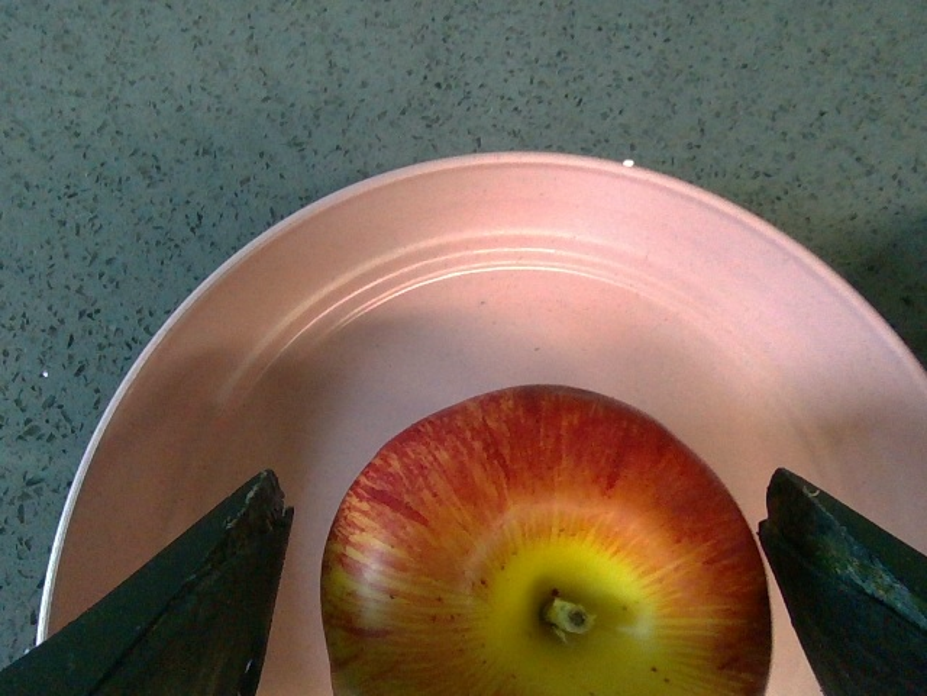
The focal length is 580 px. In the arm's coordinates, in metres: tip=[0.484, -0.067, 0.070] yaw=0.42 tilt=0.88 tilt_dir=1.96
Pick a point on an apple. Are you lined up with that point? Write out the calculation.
Apple: pixel (546, 550)
Spot straight below the gripper: (513, 477)
Error right in the image ≈ 0.002 m
Error up in the image ≈ -0.013 m
Image right, in the arm's axes = (cos(yaw), sin(yaw)) = (cos(0.42), sin(0.42)) = (0.913, 0.408)
Image up, in the arm's axes = (-sin(yaw), cos(yaw)) = (-0.408, 0.913)
Move = error right · image right + error up · image up = 0.002 · (0.913, 0.408) + (-0.013) · (-0.408, 0.913) = (0.007, -0.011) m
New position = tip + move = (0.484, -0.067) + (0.007, -0.011) = (0.491, -0.078) m
Length of the move = √(0.007² + (-0.011)²) = 0.013 m
Lined up (within 0.02 m)? 0.013 < 0.02, so yes
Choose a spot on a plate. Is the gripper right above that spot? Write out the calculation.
Plate: pixel (478, 196)
Spot straight below the gripper: (513, 477)
Error right in the image ≈ -0.005 m
Error up in the image ≈ 0.077 m
Image right, in the arm's axes = (cos(yaw), sin(yaw)) = (cos(0.42), sin(0.42)) = (0.913, 0.408)
Image up, in the arm's axes = (-sin(yaw), cos(yaw)) = (-0.408, 0.913)
Move = error right · image right + error up · image up = -0.005 · (0.913, 0.408) + 0.077 · (-0.408, 0.913) = (-0.036, 0.068) m
New position = tip + move = (0.484, -0.067) + (-0.036, 0.068) = (0.448, 0.001) m
Length of the move = √((-0.036)² + 0.068²) = 0.077 m
Lined up (within 0.02 m)? 0.077 ≥ 0.02, so no
